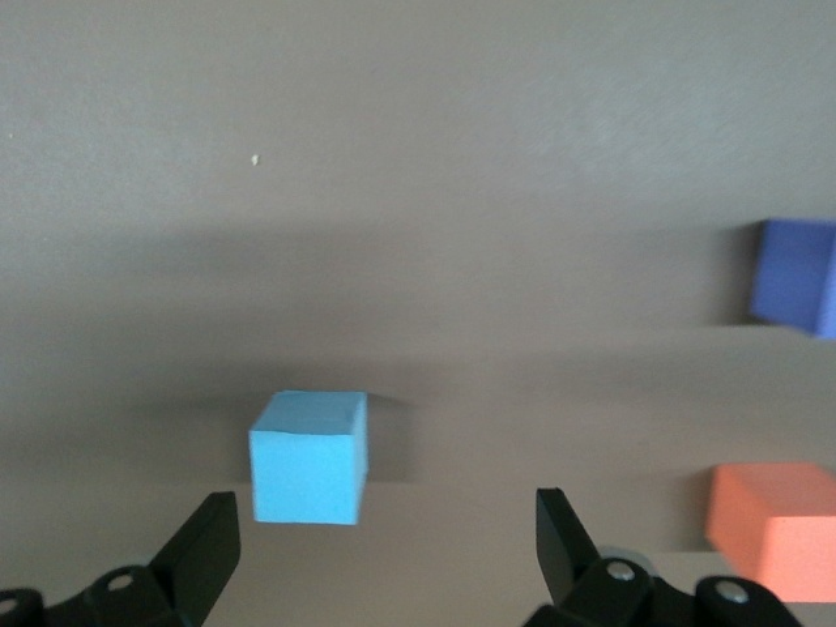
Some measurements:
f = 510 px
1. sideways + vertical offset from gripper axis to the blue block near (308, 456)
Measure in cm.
5.1 cm left, 3.3 cm down
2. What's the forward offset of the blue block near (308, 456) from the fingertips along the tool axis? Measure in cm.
roughly 11.6 cm
